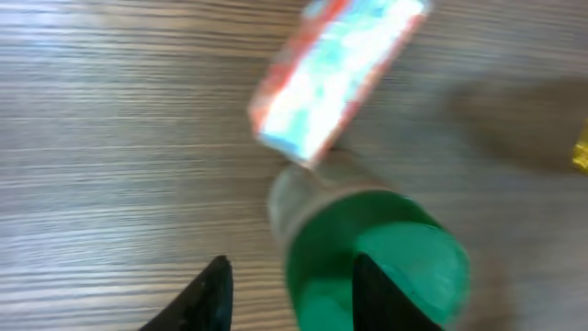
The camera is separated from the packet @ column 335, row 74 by 4.2in.
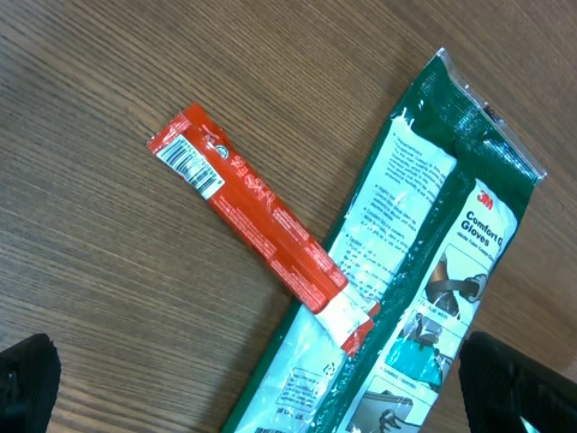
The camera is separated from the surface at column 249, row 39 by 7.9in.
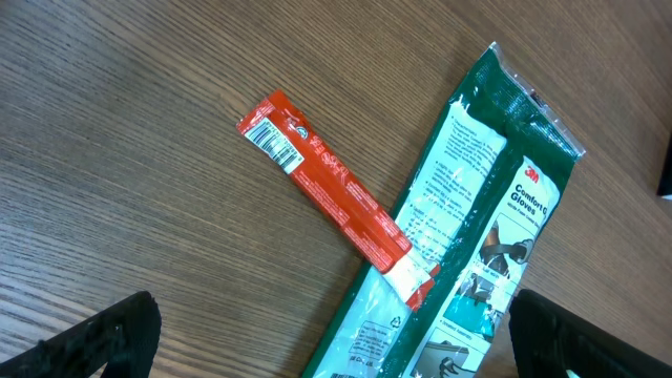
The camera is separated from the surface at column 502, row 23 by 9.8in.
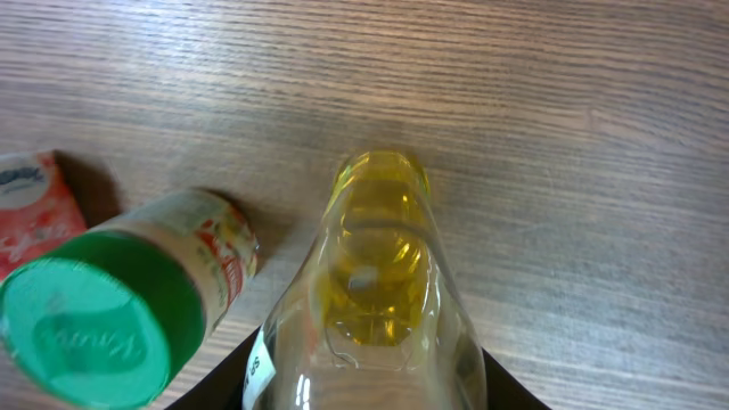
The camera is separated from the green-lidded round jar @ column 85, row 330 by 5.0in.
